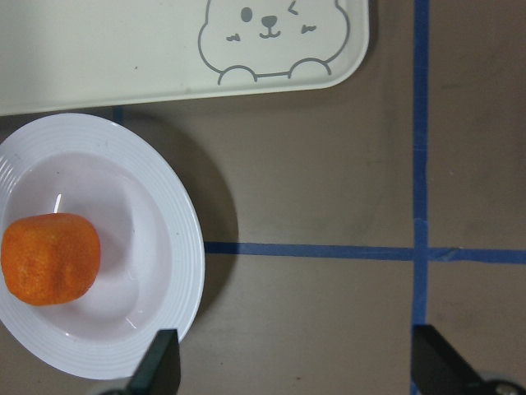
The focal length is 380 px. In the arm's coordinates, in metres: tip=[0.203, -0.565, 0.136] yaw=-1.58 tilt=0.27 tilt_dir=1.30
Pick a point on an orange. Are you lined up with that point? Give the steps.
Orange: at (50, 250)
Going straight down, the gripper lands at: (327, 262)
Offset right in the image: about -0.194 m
Offset up in the image: about 0.017 m
Image right, in the arm's axes = (cos(yaw), sin(yaw)) = (cos(-1.58), sin(-1.58)) = (-0.009, -1.000)
Image up, in the arm's axes = (-sin(yaw), cos(yaw)) = (1.000, -0.009)
Move = offset right * image right + offset up * image up = -0.194 * (-0.009, -1.000) + 0.017 * (1.000, -0.009) = (0.019, 0.194) m
Goal = tip + move = (0.203, -0.565) + (0.019, 0.194) = (0.222, -0.371) m
Distance to move = sqrt(0.019^2 + 0.194^2) = 0.195 m
Lined up (within 0.02 m)? 0.195 >= 0.02, so no
